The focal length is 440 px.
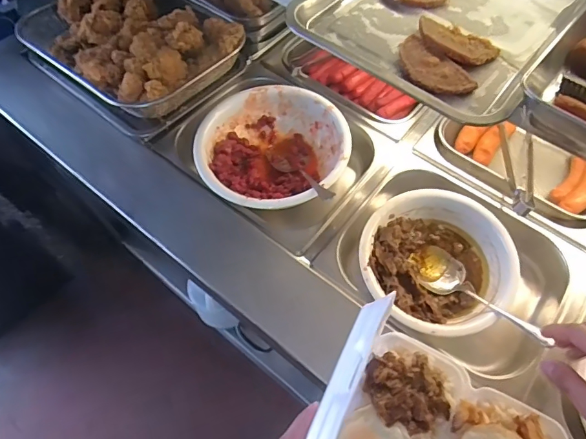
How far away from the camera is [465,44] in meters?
0.423

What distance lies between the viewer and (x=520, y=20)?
1.453ft

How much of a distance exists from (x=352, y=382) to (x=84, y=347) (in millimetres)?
1260

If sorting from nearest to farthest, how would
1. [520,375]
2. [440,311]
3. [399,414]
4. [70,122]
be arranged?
[399,414]
[520,375]
[440,311]
[70,122]

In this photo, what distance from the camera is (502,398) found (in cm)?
47.7

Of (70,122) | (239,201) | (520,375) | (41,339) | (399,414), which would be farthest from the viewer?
(41,339)

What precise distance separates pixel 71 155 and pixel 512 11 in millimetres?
656

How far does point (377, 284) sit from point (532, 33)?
358mm

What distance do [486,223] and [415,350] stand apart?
0.233 metres

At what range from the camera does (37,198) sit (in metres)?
1.510

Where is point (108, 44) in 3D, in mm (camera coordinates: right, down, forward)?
(-311, -302, 773)

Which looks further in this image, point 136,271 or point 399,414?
point 136,271

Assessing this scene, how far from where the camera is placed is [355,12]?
1.521 feet

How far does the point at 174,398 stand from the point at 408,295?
0.998 m

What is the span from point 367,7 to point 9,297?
4.611 ft

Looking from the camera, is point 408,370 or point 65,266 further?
point 65,266

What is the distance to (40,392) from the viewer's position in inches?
53.36

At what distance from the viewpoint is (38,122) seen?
752 mm

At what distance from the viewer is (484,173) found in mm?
669

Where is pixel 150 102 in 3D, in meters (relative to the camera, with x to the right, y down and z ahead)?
(-0.216, -0.182, 0.692)

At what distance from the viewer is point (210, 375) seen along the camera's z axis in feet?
4.499

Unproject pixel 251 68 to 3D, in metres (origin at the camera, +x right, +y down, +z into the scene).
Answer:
(-0.072, -0.276, 0.794)

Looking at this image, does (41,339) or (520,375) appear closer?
(520,375)
